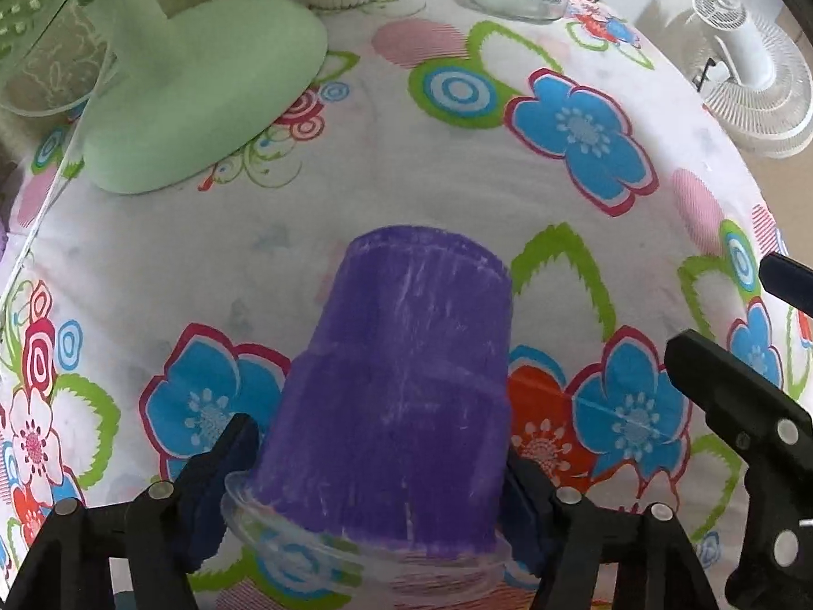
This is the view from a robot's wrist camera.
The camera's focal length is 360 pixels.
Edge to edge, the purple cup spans 5.2 cm.
